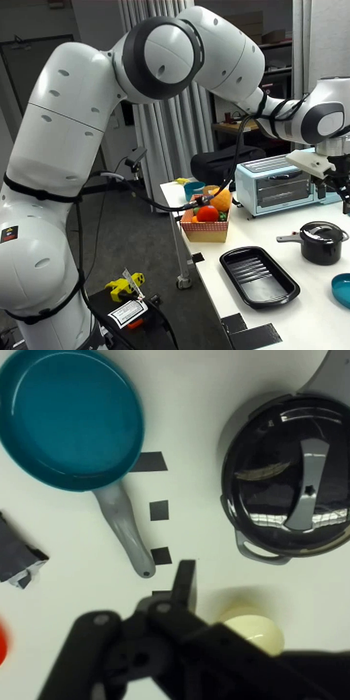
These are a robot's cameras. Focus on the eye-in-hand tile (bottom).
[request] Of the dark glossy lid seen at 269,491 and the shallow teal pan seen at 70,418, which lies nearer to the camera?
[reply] dark glossy lid
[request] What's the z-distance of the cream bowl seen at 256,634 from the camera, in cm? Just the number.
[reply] 37.6
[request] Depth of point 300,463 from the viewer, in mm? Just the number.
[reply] 228
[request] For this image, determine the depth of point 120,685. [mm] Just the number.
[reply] 110
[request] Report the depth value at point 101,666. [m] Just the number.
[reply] 0.093
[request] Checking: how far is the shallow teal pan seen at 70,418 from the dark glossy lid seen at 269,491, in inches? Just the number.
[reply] 7.1
